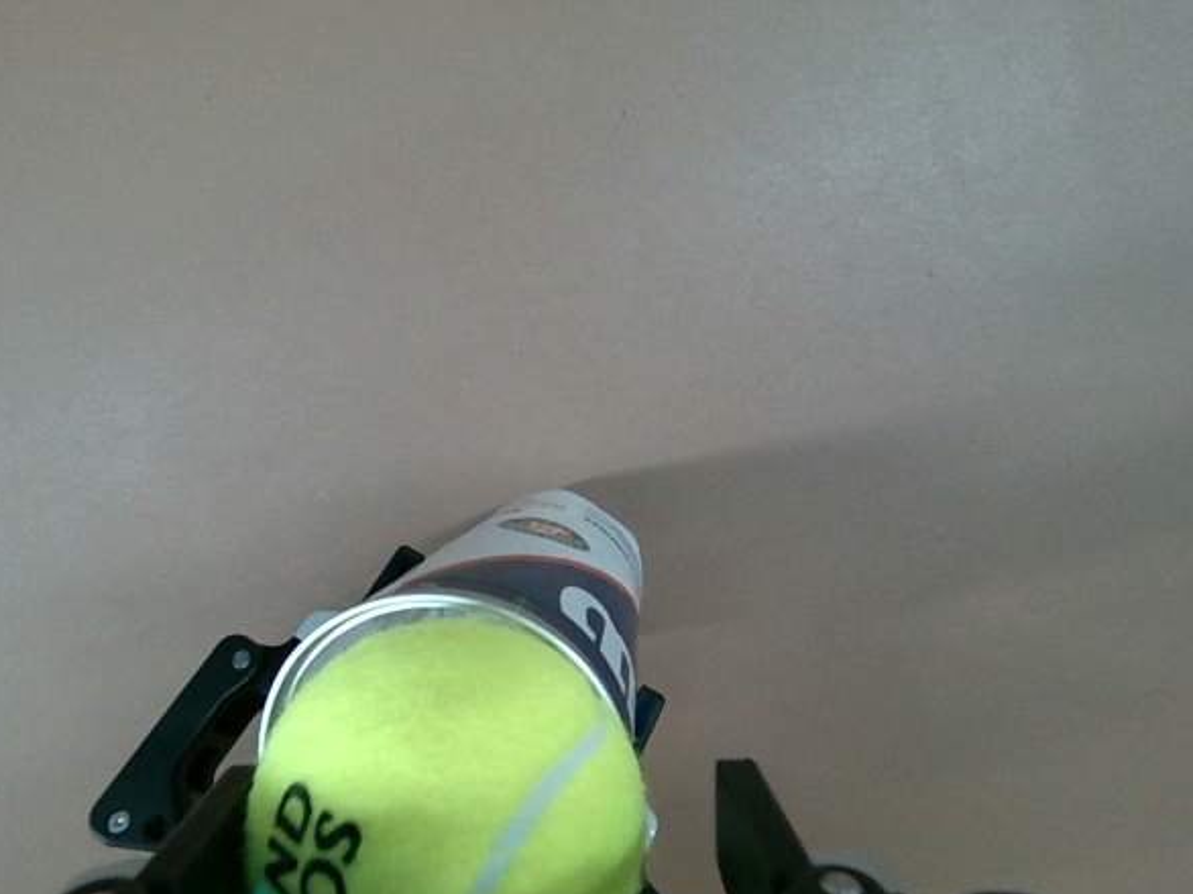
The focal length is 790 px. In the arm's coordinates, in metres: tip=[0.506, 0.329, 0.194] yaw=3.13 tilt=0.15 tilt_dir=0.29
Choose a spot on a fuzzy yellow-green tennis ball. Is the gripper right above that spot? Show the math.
Fuzzy yellow-green tennis ball: pixel (448, 799)
Going straight down, the gripper lands at: (494, 778)
Error right in the image ≈ 0.002 m
Error up in the image ≈ 0.020 m (measured in the arm's xy plane; from this camera angle, the point appears below the landing spot)
Image right, in the arm's axes = (cos(yaw), sin(yaw)) = (cos(3.13), sin(3.13)) = (-1.000, 0.012)
Image up, in the arm's axes = (-sin(yaw), cos(yaw)) = (-0.012, -1.000)
Move = error right × image right + error up × image up = 0.002 × (-1.000, 0.012) + 0.020 × (-0.012, -1.000) = (-0.002, -0.020) m
New position = tip + move = (0.506, 0.329) + (-0.002, -0.020) = (0.504, 0.309) m
Length of the move = √((-0.002)² + (-0.020)²) = 0.02010 m
Lined up (within 0.02 m)? 0.02010 ≥ 0.02, so no
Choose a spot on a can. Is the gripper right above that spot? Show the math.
Can: pixel (548, 569)
Going straight down, the gripper lands at: (494, 778)
Error right in the image ≈ 0.009 m
Error up in the image ≈ 0.038 m
Image right, in the arm's axes = (cos(yaw), sin(yaw)) = (cos(3.13), sin(3.13)) = (-1.000, 0.012)
Image up, in the arm's axes = (-sin(yaw), cos(yaw)) = (-0.012, -1.000)
Move = error right × image right + error up × image up = 0.009 × (-1.000, 0.012) + 0.038 × (-0.012, -1.000) = (-0.009, -0.038) m
New position = tip + move = (0.506, 0.329) + (-0.009, -0.038) = (0.497, 0.291) m
Length of the move = √((-0.009)² + (-0.038)²) = 0.039 m
Lined up (within 0.02 m)? 0.039 ≥ 0.02, so no
